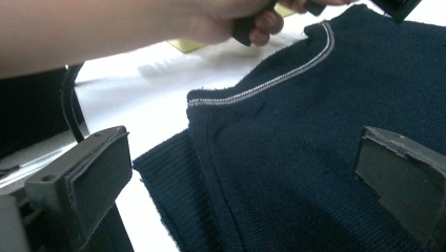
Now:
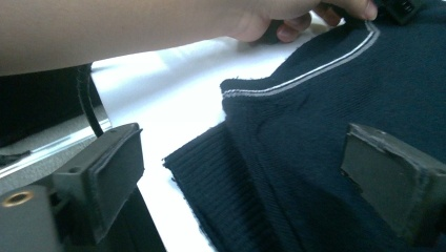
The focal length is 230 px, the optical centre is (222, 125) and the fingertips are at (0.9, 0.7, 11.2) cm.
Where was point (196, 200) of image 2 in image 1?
[158, 196]
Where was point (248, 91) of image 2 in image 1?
[210, 100]
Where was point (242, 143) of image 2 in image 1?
[200, 146]
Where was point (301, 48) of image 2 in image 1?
[265, 61]
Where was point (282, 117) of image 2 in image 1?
[239, 122]
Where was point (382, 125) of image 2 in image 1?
[326, 127]
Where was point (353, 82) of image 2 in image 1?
[305, 90]
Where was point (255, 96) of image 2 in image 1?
[216, 104]
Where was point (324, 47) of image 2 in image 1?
[285, 60]
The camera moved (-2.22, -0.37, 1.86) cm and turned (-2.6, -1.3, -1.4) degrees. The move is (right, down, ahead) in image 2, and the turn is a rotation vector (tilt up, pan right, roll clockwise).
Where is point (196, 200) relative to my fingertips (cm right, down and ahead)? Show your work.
Match in image 1: (158, 196)
Lens distortion: small
With the camera's turn undone = (158, 196) rotated by (2.6, 1.3, 1.4) degrees = (163, 183)
Parallax in x = 163 - 196 = -33 px
Pixels from centre = 163 - 222 = -59 px
Depth = (focal length · move right - pixels from centre · move ahead) / parallax = (230 · (-2.22) - (-59) · 1.86) / (-33) = (-510.6 - (-109.74)) / (-33) = -400.86 / (-33) = 12.1 cm
Right of the camera = (x - centre x) · depth / focal length = (196 - 222) · 12.1 / 230 = -1.4 cm
Down from the camera = (y - centre y) · depth / focal length = (200 - 125) · 12.1 / 230 = 3.9 cm
Offset = (right, down, depth) - fingertips = (-1.4, 3.9, 12.1) - (0.9, 0.7, 11.2) = (-2.3, 3.2, 0.9) cm
Would closing now pinch that exact spot? no
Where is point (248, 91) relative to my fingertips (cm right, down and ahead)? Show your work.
Match in image 1: (210, 100)
Lens distortion: small
With the camera's turn undone = (210, 100) rotated by (2.6, 1.3, 1.4) degrees = (216, 89)
Parallax in x = 216 - 248 = -32 px
Pixels from centre = 216 - 222 = -6 px
Depth = (focal length · move right - pixels from centre · move ahead) / parallax = (230 · (-2.22) - (-6) · 1.86) / (-32) = (-510.6 - (-11.16)) / (-32) = -499.44 / (-32) = 15.6 cm
Right of the camera = (x - centre x) · depth / focal length = (248 - 222) · 15.6 / 230 = 1.8 cm
Down from the camera = (y - centre y) · depth / focal length = (91 - 125) · 15.6 / 230 = -2.3 cm
Offset = (right, down, depth) - fingertips = (1.8, -2.3, 15.6) - (0.9, 0.7, 11.2) = (0.9, -3.0, 4.4) cm
Would closing now pinch that exact spot? no
